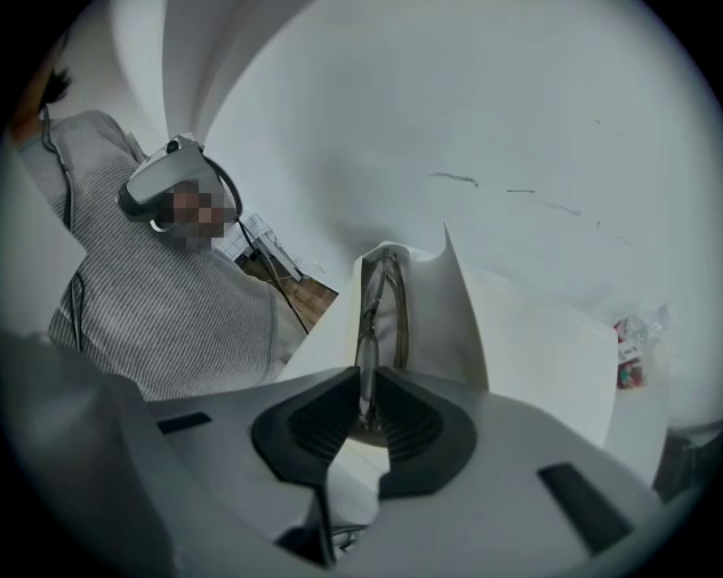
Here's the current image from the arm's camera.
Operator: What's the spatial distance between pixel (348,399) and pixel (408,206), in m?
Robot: 0.409 m
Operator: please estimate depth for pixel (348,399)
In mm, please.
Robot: 92 mm
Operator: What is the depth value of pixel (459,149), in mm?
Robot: 217 mm
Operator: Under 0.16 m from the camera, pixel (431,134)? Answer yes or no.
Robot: No
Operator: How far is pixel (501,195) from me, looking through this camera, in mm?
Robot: 228 mm
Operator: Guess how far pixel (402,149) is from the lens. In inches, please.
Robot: 10.9 in
